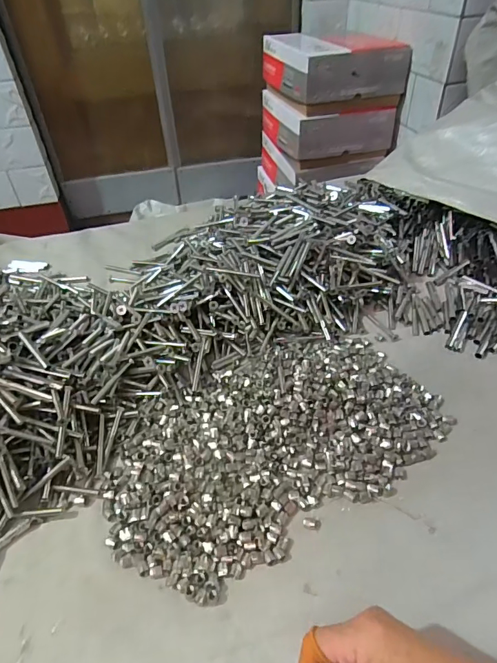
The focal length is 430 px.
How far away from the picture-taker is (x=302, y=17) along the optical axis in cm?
139.2

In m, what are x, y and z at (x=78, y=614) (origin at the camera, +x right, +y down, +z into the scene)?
(-0.146, 0.243, 0.366)

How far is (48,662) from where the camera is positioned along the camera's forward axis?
342 millimetres

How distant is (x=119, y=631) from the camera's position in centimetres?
35.6

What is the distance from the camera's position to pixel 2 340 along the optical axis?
0.502m

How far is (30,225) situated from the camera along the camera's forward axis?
1558 millimetres

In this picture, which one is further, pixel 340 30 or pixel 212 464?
pixel 340 30

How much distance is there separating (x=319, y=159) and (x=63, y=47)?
886mm

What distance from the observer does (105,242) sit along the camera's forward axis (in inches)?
31.86

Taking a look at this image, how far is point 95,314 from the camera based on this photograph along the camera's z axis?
0.584m

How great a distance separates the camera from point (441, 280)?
0.654m

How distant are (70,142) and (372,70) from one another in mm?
1022

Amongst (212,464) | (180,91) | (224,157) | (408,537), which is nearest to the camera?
(408,537)

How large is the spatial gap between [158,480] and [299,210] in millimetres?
449

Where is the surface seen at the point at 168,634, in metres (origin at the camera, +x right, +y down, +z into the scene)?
(-0.066, 0.251, 0.352)

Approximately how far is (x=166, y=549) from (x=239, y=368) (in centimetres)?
23.7

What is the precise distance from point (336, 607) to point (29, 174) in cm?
157.1

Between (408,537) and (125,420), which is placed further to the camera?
(125,420)

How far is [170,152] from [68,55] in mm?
422

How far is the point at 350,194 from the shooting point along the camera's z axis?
29.87 inches

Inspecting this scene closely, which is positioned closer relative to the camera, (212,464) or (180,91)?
(212,464)

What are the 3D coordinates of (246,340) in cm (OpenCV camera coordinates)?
(-0.2, 1.2, 58.7)

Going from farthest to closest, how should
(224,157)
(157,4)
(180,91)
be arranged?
(224,157) → (180,91) → (157,4)
